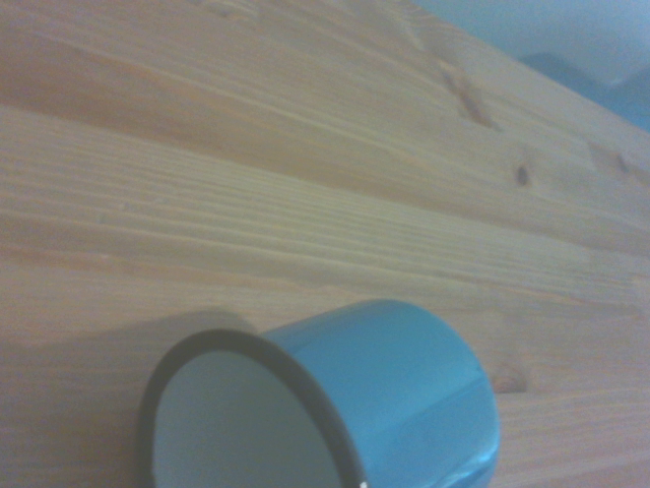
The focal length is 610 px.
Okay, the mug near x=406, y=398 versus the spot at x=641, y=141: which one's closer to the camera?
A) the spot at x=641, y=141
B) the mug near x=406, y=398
B)
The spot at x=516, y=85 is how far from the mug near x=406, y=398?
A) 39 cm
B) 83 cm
A)
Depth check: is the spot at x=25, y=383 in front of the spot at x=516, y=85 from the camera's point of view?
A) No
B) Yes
B)
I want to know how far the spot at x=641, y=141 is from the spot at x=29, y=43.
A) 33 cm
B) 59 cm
B)
